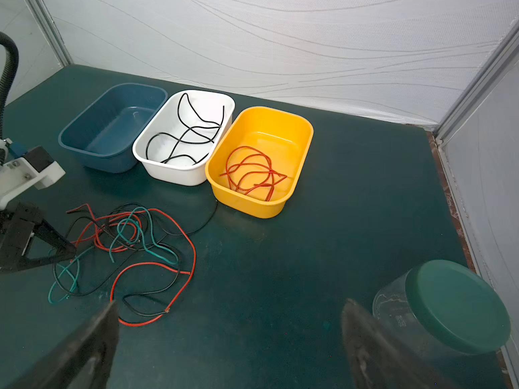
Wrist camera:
Q: Say which of the white tub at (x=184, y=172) and the green-lidded jar is closer to the gripper's fingertips.
A: The green-lidded jar
